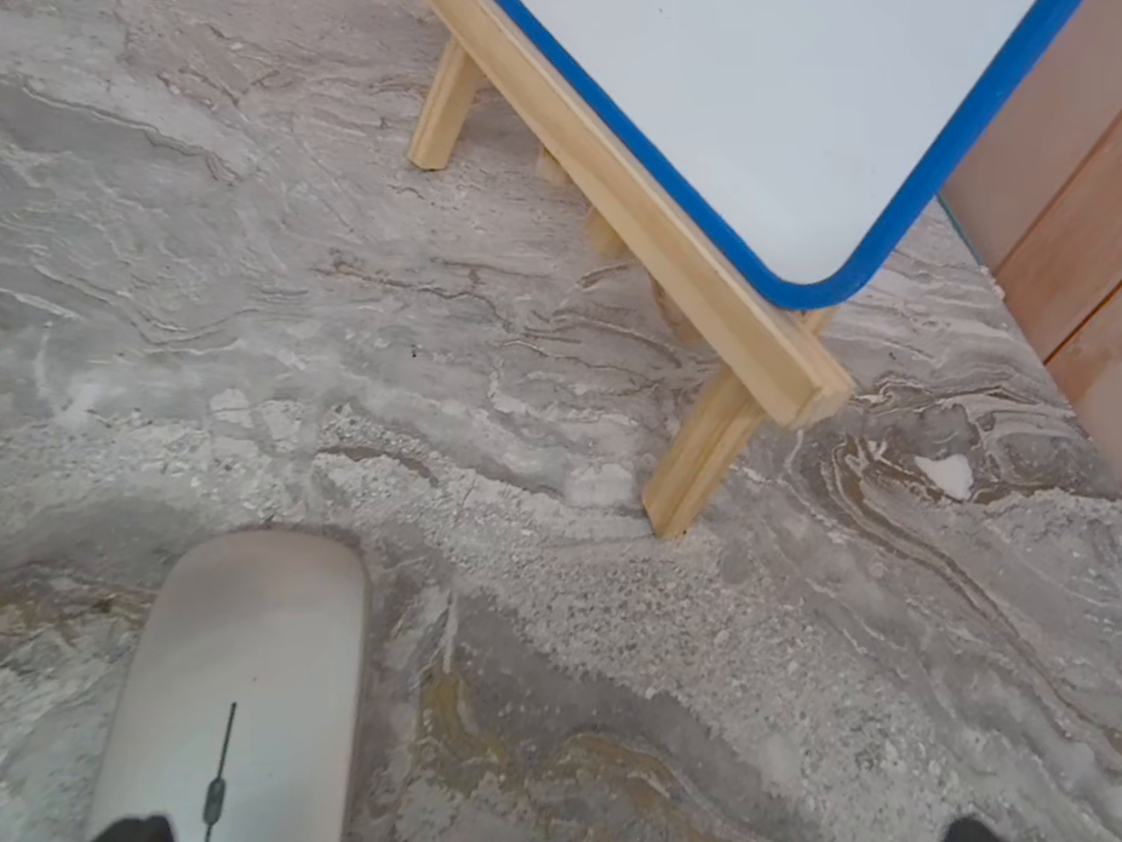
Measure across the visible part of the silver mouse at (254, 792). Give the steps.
True span ≈ 6.0 cm
Edge pixels: (99, 770), (347, 806)
Span in pixels = √((347 − 99)² + (806 − 770)²) = 251 px
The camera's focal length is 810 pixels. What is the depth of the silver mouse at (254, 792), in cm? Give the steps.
Distance from the camera = focal length × true span / span in pixels = 810 × 6.0 / 251 = 19.4 cm
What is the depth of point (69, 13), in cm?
38.3
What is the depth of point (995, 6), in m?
0.160
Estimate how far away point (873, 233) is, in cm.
18.6
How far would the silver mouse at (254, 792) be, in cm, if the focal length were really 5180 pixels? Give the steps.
Distance from the camera = focal length × true span / span in pixels = 5180 × 6.0 / 251 = 123.8 cm
